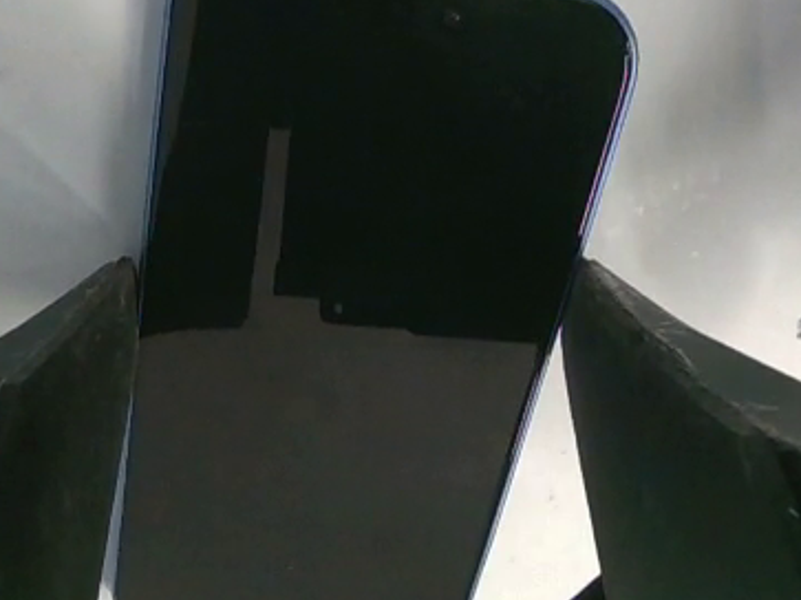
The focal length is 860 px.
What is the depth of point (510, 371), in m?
0.155
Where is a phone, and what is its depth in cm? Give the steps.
Position in the image: (387, 129)
Edge pixels: (142, 267), (549, 348)
Apparent span = √((549 − 142)² + (348 − 267)²) = 415 px
Actual span ≈ 7.2 cm
Distance from the camera = focal length × actual span ÷ apparent span = 860 × 7.2 ÷ 415 = 14.9 cm
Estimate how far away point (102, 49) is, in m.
0.135
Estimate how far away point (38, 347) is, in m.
0.103
